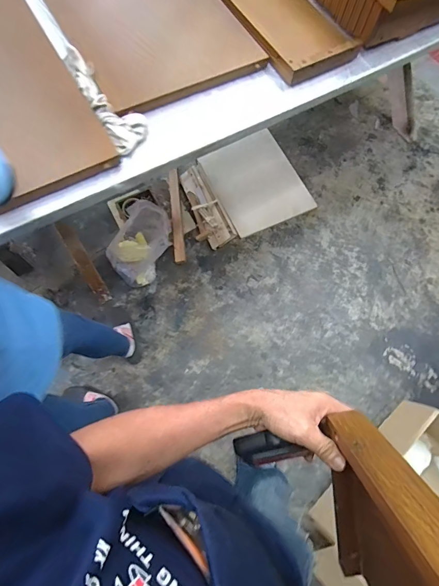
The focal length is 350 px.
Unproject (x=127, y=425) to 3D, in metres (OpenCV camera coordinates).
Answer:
(-0.098, 0.141, 0.372)

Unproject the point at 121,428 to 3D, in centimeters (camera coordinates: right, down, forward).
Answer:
(-10.3, 14.2, 36.9)

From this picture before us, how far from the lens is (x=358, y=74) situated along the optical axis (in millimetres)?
885

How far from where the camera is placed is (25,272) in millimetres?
1517

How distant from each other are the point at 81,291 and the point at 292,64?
1.110 m

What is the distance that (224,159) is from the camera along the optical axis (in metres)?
1.608

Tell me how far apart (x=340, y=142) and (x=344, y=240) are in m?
0.573

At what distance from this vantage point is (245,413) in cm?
40.2

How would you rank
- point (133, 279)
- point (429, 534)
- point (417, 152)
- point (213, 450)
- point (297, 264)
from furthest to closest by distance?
point (417, 152) → point (297, 264) → point (133, 279) → point (213, 450) → point (429, 534)

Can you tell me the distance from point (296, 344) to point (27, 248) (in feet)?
4.105

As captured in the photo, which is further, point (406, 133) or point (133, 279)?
point (406, 133)

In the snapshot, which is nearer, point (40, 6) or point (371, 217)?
point (40, 6)

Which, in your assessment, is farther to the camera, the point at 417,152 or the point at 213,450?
the point at 417,152

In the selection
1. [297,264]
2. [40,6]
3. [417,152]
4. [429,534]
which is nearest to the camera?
[429,534]

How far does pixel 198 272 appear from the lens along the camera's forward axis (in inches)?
60.18

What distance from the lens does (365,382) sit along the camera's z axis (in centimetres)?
138.7

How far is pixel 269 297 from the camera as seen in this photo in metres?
1.488

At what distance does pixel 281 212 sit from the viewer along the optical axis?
5.322ft

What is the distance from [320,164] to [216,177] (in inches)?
22.03

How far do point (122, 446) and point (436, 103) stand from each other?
2416 mm

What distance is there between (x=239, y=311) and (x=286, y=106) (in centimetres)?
79.9

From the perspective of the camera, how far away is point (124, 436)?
364 mm

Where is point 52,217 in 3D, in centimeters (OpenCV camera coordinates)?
(-35.1, -15.9, 73.6)
